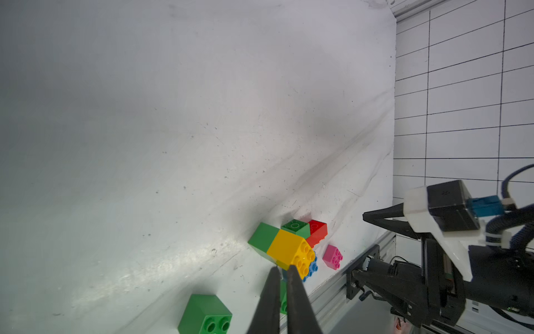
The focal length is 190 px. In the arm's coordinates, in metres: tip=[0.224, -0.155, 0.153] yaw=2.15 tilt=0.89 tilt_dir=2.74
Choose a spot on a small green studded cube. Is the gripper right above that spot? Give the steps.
Small green studded cube: pixel (206, 317)
Going straight down, the gripper lands at: (276, 274)
Error right in the picture ≈ -0.040 m
Error up in the picture ≈ 0.005 m (measured parallel to the ground, though from here the point appears below the landing spot)
Picture right, in the arm's axes = (cos(yaw), sin(yaw)) = (cos(2.15), sin(2.15)) = (-0.547, 0.837)
Picture up, in the arm's axes = (-sin(yaw), cos(yaw)) = (-0.837, -0.547)
Move = error right · picture right + error up · picture up = -0.040 · (-0.547, 0.837) + 0.005 · (-0.837, -0.547) = (0.018, -0.036) m
New position = tip + move = (0.224, -0.155) + (0.018, -0.036) = (0.242, -0.191) m
Length of the move = √(0.018² + (-0.036)²) = 0.040 m
Lined up (within 0.02 m)? 0.040 ≥ 0.02, so no
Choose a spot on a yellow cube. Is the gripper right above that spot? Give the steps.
Yellow cube: pixel (290, 249)
Going straight down, the gripper lands at: (276, 274)
Error right in the picture ≈ 0.089 m
Error up in the picture ≈ -0.036 m (measured parallel to the ground, though from here the point appears above the landing spot)
Picture right, in the arm's axes = (cos(yaw), sin(yaw)) = (cos(2.15), sin(2.15)) = (-0.547, 0.837)
Picture up, in the arm's axes = (-sin(yaw), cos(yaw)) = (-0.837, -0.547)
Move = error right · picture right + error up · picture up = 0.089 · (-0.547, 0.837) + (-0.036) · (-0.837, -0.547) = (-0.019, 0.094) m
New position = tip + move = (0.224, -0.155) + (-0.019, 0.094) = (0.205, -0.061) m
Length of the move = √((-0.019)² + 0.094²) = 0.096 m
Lined up (within 0.02 m)? 0.096 ≥ 0.02, so no
